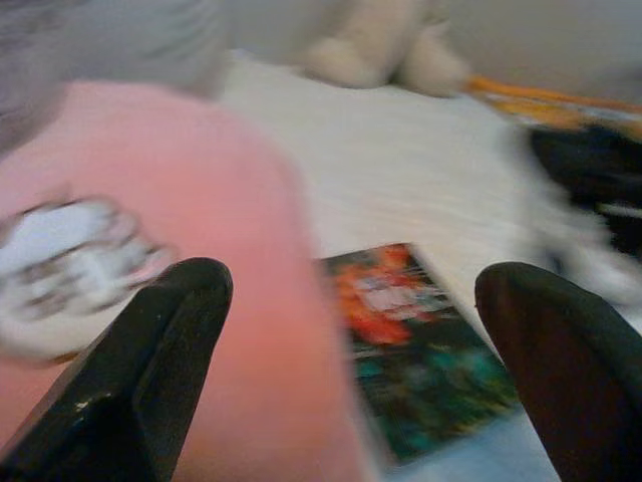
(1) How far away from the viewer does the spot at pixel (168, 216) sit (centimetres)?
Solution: 23.4 centimetres
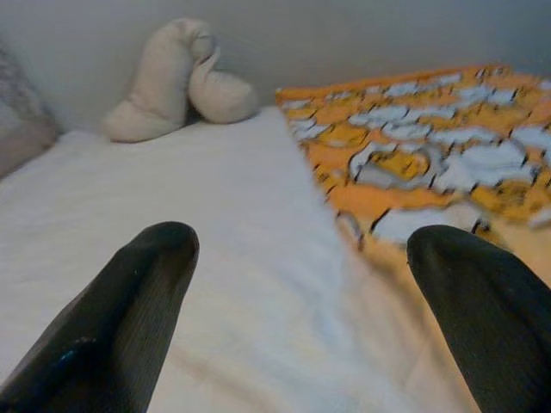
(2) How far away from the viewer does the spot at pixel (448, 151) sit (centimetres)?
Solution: 64.4 centimetres
